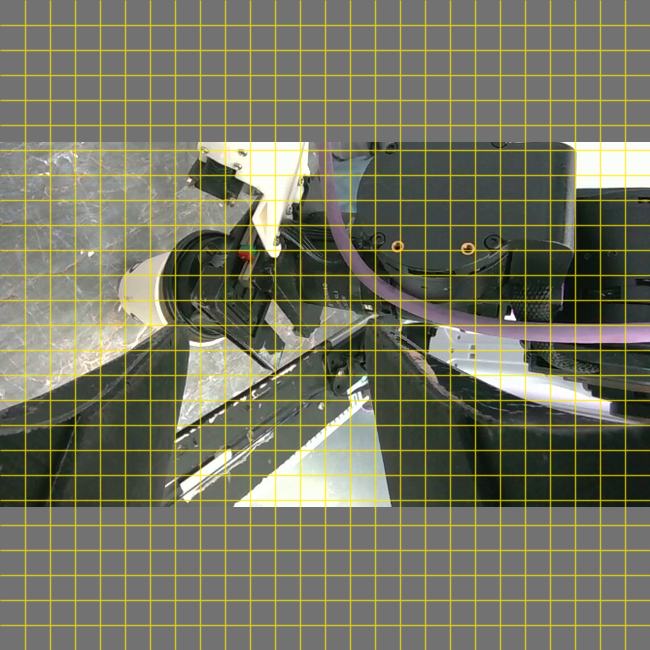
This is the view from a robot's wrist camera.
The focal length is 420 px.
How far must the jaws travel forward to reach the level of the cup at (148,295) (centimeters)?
Close to 12.7 centimeters.
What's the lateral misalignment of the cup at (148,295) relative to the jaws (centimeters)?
Around 10.6 centimeters left.
